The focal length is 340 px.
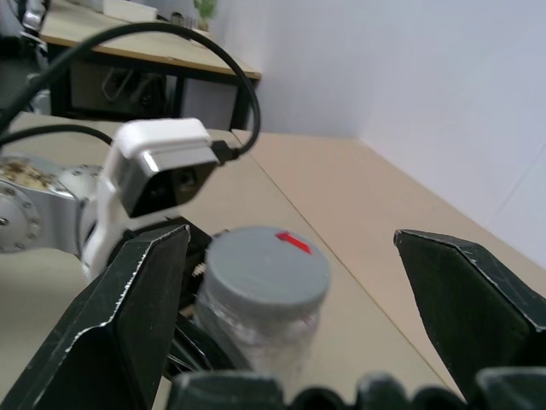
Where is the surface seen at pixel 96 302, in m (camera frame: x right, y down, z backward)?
(-0.031, 0.018, -0.061)

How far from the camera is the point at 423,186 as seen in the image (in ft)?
2.551

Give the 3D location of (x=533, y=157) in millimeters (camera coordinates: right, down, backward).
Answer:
(472, -82, -591)

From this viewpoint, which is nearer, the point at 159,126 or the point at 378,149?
the point at 159,126

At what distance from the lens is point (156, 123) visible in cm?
15.3

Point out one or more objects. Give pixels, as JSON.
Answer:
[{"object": "lid", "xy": [269, 269]}, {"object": "jar", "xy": [257, 321]}]

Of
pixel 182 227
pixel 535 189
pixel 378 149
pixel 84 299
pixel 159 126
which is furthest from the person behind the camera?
pixel 378 149

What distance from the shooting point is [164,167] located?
0.142 meters

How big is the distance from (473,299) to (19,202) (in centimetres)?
25.1

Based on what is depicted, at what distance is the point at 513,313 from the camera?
0.198 feet

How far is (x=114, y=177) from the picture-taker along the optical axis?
6.06 inches

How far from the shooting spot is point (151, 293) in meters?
0.071

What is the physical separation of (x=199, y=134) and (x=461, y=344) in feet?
0.468

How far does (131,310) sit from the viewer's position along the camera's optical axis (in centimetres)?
6.2

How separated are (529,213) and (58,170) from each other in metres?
0.716

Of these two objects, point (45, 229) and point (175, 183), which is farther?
point (45, 229)

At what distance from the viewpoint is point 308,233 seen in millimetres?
485

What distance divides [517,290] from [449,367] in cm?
2.7
